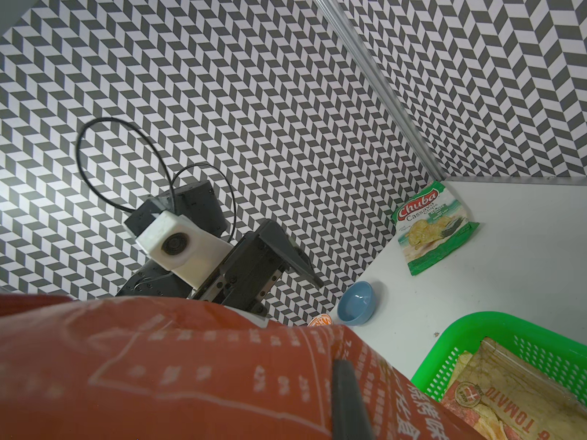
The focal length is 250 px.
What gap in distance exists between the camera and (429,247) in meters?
0.587

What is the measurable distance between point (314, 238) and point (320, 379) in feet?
2.236

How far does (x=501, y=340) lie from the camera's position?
0.293 metres

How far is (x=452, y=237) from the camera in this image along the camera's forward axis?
549mm

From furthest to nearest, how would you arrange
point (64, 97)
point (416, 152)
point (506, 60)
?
point (416, 152)
point (64, 97)
point (506, 60)

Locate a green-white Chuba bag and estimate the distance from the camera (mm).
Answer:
(430, 225), 629 mm

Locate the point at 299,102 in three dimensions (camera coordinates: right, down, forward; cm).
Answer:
(1.9, -28.7, 65.9)

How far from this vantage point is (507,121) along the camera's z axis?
1.562 feet

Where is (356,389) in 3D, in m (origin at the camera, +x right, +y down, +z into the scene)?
(0.018, 0.045, 0.068)

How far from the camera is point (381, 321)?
21.68 inches

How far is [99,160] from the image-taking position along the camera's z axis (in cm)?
60.0

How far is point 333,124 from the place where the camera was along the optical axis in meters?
0.688

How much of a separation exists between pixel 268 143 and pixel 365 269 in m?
0.481

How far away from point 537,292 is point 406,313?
226mm

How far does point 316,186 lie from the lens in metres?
0.715

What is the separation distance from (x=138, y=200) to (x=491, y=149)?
85.2 cm

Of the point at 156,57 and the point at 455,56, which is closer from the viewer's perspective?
the point at 455,56

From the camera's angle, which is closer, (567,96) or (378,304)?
(567,96)
